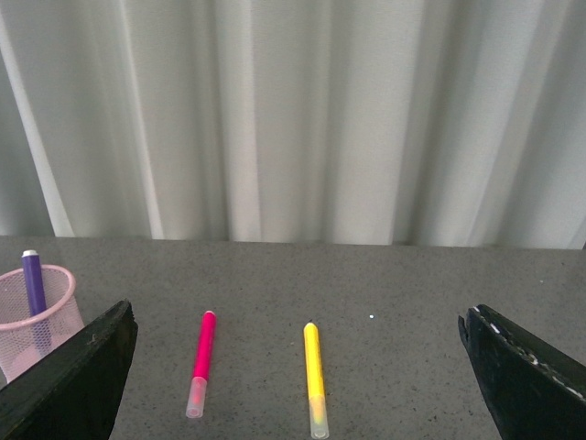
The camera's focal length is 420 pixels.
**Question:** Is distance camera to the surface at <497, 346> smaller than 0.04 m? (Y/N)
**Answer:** N

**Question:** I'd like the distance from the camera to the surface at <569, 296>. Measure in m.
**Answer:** 0.559 m

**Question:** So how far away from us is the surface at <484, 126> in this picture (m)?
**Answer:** 0.570 m

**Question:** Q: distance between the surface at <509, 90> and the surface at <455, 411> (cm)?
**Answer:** 38.7 cm

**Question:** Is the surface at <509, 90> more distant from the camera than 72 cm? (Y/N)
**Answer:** N

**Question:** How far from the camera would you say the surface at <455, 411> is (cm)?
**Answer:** 39.1 cm

